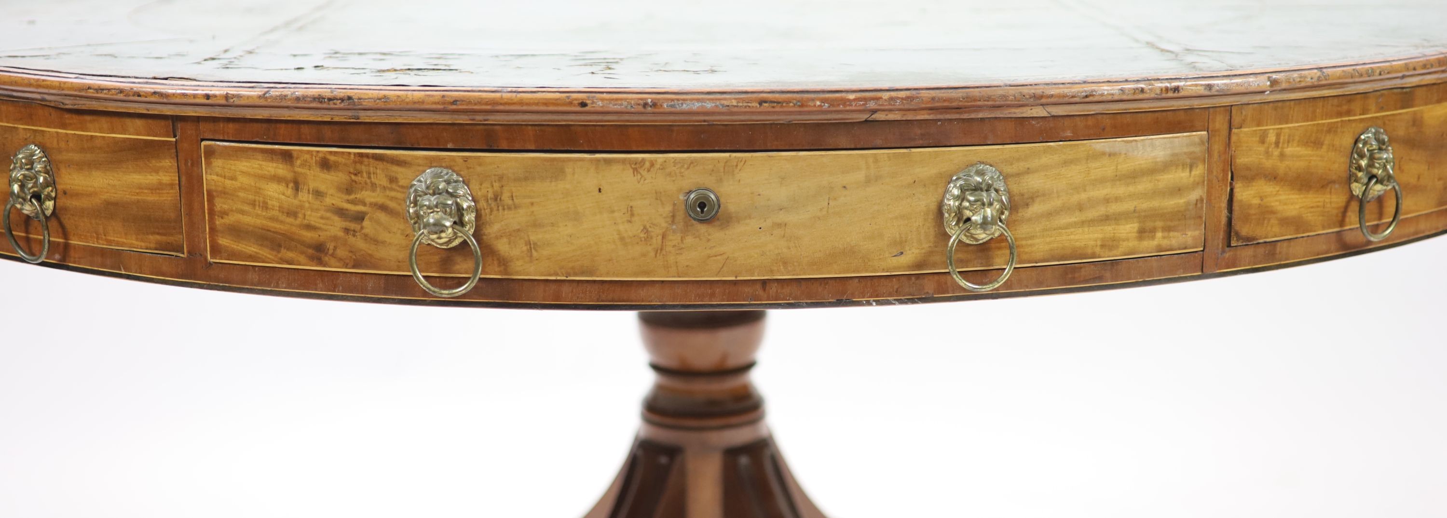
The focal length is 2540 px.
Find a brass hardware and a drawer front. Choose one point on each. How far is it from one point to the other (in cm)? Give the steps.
Brass hardware: pixel (443, 222), depth ≈ 127.0 cm
Drawer front: pixel (745, 227), depth ≈ 127.4 cm
Offset in the image plane ≈ 15.1 cm
Depth offset = 127.4 − 127.0 = 0.4 cm
Straight-line distance = √(offset in the image plane² + depth offset²) = √(15.1² + 0.4²) = 15.1 cm
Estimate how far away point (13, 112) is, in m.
1.38
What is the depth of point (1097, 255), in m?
1.31
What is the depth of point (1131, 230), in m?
1.31
